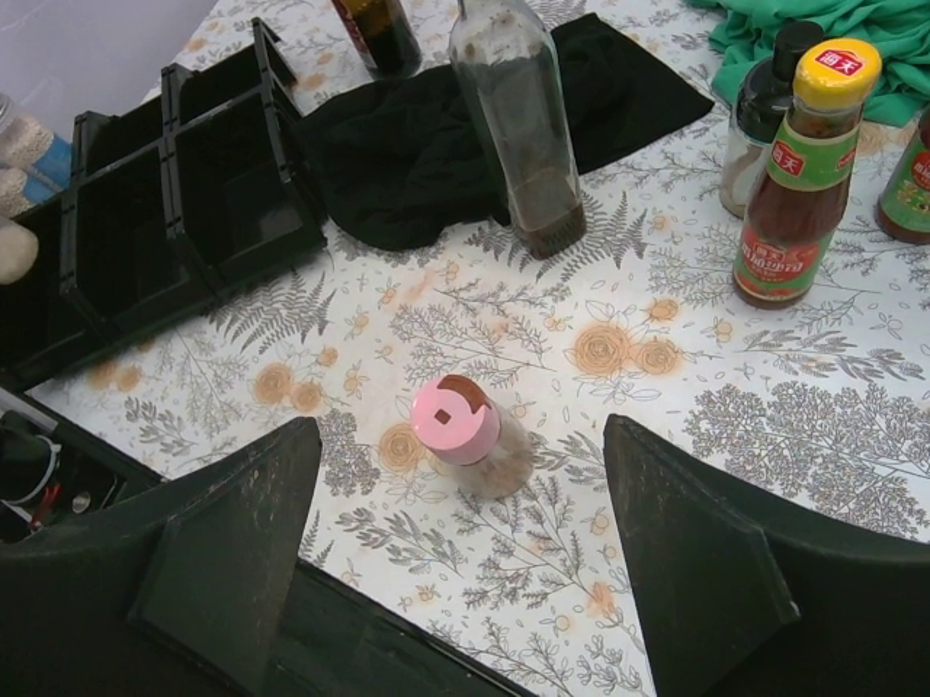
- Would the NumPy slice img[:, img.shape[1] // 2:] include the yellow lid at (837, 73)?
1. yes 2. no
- 1
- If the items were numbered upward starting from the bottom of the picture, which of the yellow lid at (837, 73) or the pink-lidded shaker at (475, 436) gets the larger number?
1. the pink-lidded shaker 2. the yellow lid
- 2
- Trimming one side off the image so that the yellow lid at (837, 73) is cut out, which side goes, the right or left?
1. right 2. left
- 1
